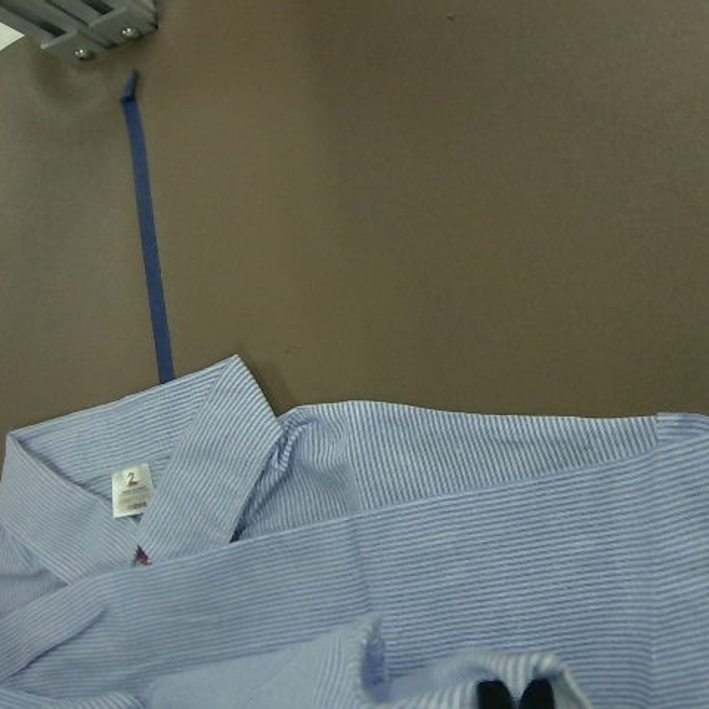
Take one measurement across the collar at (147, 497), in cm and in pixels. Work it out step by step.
Physical size: about 8.7 cm
Edge pixels: (115, 401), (168, 557)
Size in pixels = sqrt((168 - 115)^2 + (557 - 401)^2) = 165 px
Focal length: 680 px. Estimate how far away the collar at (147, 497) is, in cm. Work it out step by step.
Depth = focal length * physical size / size in pixels = 680 * 8.7 / 165 = 35.9 cm
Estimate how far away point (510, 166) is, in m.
0.302
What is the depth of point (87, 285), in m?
0.377
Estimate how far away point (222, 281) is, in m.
0.347
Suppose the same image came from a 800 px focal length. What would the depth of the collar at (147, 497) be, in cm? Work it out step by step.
Depth = focal length * physical size / size in pixels = 800 * 8.7 / 165 = 42.2 cm
